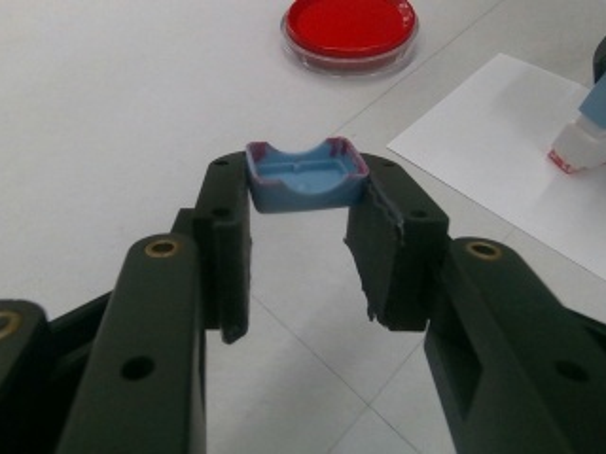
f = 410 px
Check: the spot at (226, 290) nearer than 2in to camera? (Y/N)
N.
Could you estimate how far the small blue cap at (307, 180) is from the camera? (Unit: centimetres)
Around 8.6cm.
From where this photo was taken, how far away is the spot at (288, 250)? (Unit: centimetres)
Around 17.0cm.
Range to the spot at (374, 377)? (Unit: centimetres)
Around 14.1cm.
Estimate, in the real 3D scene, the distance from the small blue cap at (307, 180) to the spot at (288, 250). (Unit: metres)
Around 0.087m.
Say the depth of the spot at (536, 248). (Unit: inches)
Around 6.7in.
